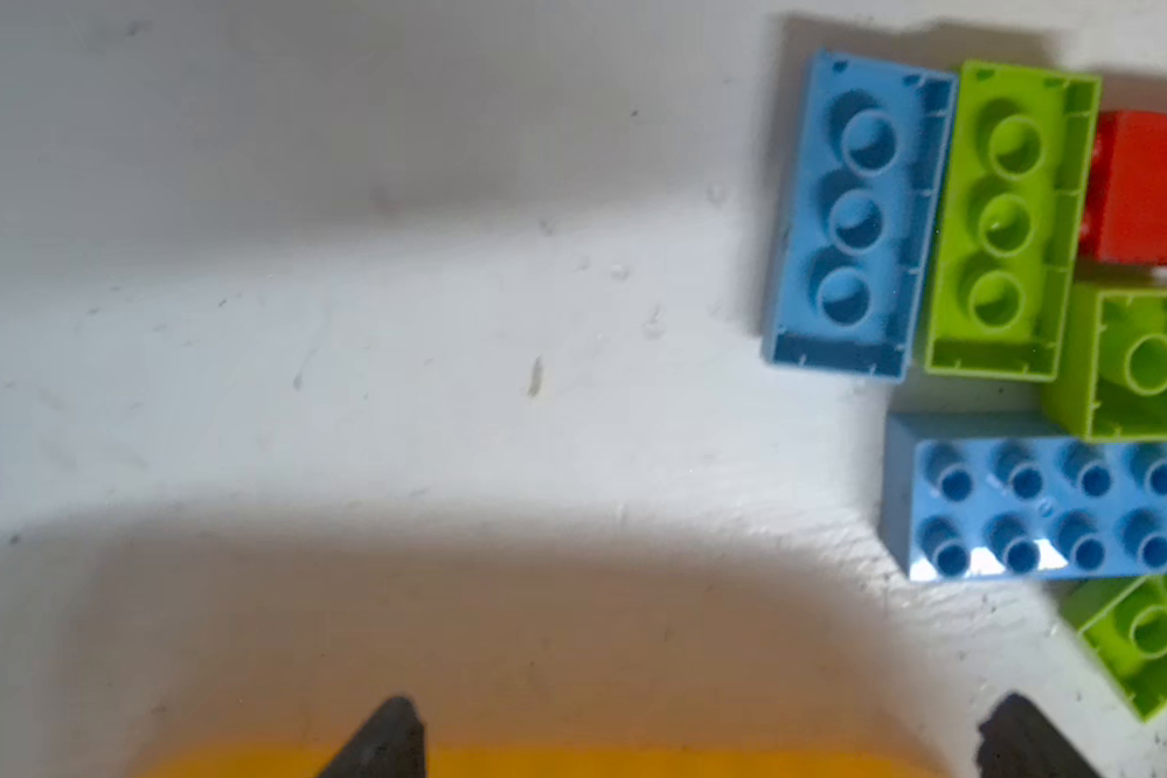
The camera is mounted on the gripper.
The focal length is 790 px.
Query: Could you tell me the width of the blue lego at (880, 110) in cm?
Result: 3.2
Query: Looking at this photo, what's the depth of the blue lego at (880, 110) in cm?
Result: 16.9
